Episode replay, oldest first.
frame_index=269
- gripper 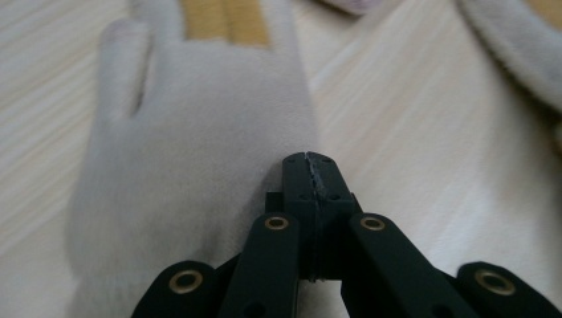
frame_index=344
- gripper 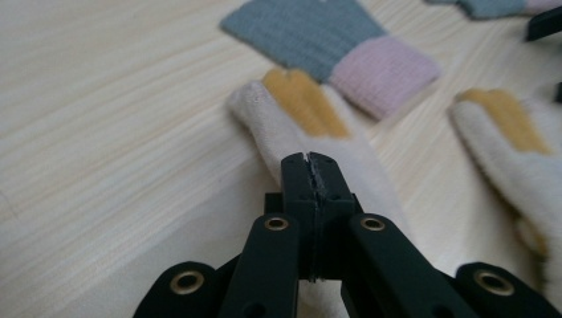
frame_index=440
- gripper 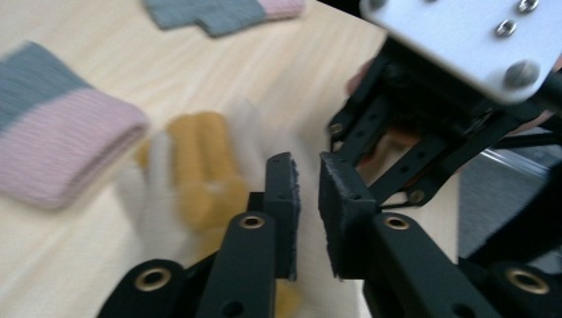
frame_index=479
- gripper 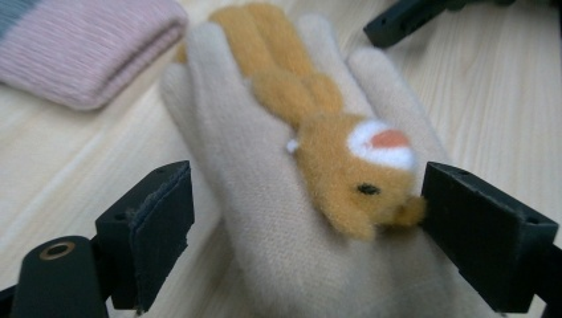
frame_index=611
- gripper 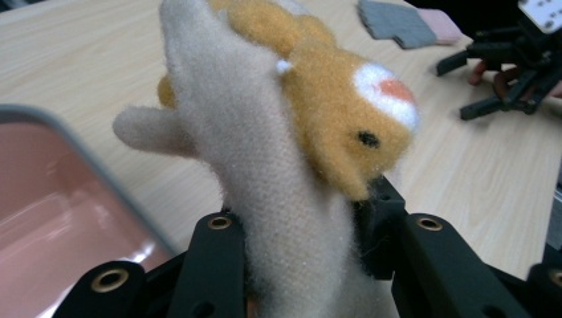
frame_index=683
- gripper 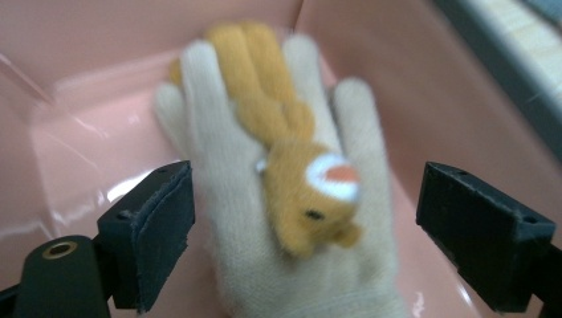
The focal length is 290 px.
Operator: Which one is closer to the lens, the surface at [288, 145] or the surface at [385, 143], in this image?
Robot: the surface at [288, 145]
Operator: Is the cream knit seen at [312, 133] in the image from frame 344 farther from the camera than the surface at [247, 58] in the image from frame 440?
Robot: no
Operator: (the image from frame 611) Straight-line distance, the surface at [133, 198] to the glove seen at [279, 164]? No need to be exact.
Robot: about 203 mm
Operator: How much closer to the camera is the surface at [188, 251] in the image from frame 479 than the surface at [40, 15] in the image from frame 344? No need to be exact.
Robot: 86 mm
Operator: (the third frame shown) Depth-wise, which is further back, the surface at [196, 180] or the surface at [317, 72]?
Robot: the surface at [317, 72]
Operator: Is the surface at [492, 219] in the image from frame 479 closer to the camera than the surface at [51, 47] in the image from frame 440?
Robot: yes
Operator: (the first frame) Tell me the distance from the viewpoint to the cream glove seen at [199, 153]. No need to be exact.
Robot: about 100 mm
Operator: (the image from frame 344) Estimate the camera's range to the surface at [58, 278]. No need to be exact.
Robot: about 129 mm
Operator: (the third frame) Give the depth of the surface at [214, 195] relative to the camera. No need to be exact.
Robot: about 139 mm
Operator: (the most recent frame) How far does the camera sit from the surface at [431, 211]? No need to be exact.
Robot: about 86 mm
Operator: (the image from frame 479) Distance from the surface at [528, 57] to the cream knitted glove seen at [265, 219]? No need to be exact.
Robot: about 231 mm
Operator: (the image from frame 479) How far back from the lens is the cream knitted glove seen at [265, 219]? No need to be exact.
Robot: about 91 mm
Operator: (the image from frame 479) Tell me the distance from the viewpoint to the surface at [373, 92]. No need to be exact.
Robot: about 135 mm
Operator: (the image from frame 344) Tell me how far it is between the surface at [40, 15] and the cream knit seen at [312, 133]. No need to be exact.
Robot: about 209 mm
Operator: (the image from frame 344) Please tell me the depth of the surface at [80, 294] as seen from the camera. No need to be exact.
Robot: about 127 mm
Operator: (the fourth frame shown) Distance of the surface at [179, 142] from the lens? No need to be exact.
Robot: about 136 mm
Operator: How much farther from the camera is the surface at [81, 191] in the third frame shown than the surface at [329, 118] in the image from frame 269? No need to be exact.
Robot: 39 mm
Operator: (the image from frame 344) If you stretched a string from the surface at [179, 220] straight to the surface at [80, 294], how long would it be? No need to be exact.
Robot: about 52 mm
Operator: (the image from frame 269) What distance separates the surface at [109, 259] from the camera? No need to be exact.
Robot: about 88 mm
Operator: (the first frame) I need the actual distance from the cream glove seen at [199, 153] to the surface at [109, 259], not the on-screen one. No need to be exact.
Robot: about 43 mm
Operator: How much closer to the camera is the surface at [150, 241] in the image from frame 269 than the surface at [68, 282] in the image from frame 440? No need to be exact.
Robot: 54 mm
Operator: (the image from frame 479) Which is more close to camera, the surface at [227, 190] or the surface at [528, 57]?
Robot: the surface at [227, 190]
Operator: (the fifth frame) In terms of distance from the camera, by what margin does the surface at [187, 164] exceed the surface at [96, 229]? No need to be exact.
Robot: about 45 mm
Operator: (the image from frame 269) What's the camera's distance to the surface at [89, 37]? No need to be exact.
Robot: about 137 mm
